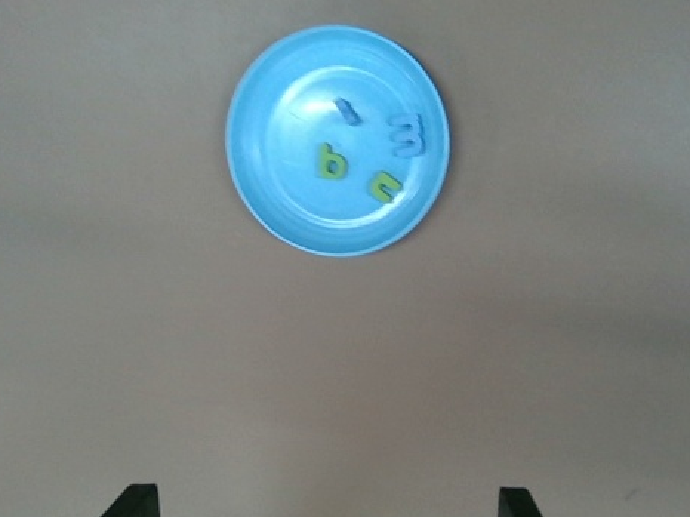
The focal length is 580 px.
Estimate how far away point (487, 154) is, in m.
0.52
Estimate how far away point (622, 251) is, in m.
0.54
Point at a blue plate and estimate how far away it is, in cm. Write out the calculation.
Pixel: (338, 125)
Edge pixels: (338, 25), (338, 255)
Apparent span = 255 - 25 = 230 px
Real span ≈ 19.9 cm
Depth = focal length × real span / apparent span = 580 × 19.9 / 230 = 50.2 cm
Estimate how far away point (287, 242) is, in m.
0.54
